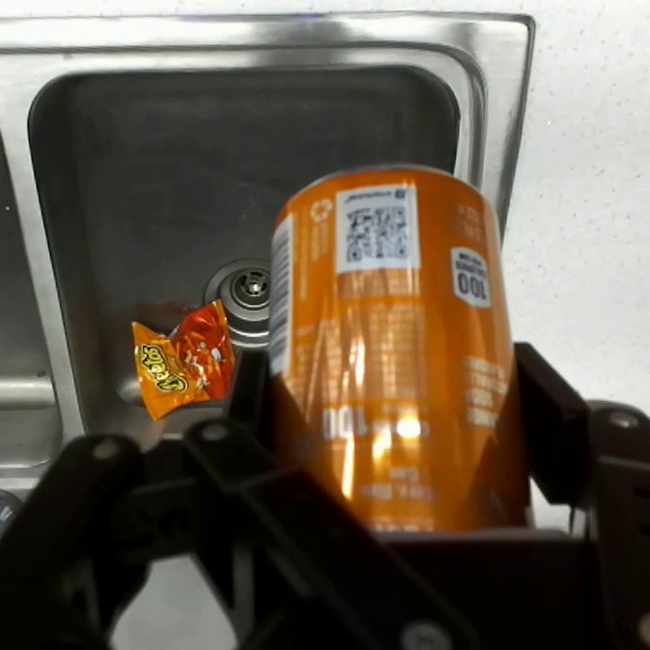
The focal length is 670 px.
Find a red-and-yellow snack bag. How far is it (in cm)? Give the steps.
Pixel: (183, 359)
Opposite edges: (137, 373), (232, 348)
Size in the image = sqrt((232 - 137)**2 + (373 - 348)**2) = 98 px
Real size ~ 11.3 cm
Distance = focal length * real size / size in the image = 670 * 11.3 / 98 = 77.3 cm
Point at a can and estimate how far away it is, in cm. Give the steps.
Pixel: (390, 355)
Opposite edges: (270, 365), (510, 340)
Size in the image = sqrt((510 - 270)**2 + (365 - 340)**2) = 241 px
Real size ~ 5.2 cm
Distance = focal length * real size / size in the image = 670 * 5.2 / 241 = 14.5 cm
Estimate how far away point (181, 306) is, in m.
0.79
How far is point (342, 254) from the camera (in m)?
0.15
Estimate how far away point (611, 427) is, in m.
0.12
